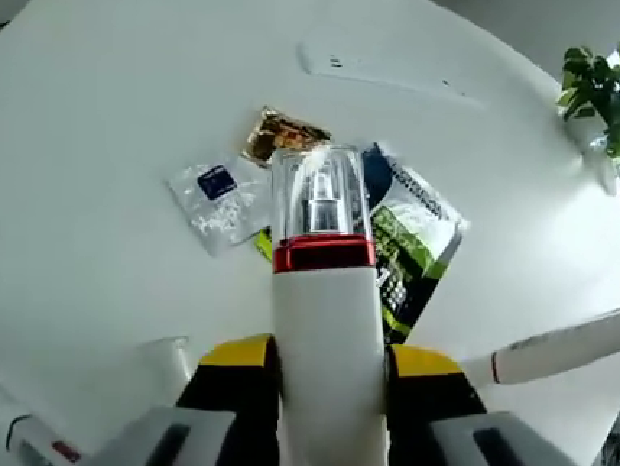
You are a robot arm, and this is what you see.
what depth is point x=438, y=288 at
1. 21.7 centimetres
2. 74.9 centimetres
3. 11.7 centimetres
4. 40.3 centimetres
1. 21.7 centimetres
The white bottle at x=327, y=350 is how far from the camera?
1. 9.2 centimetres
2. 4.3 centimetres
1. 9.2 centimetres
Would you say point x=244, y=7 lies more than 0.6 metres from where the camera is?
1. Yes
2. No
2. No
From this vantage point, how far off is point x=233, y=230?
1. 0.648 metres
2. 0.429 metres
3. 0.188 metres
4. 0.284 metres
3. 0.188 metres
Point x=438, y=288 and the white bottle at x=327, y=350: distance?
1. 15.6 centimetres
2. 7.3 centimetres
1. 15.6 centimetres
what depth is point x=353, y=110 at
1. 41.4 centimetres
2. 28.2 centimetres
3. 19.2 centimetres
2. 28.2 centimetres
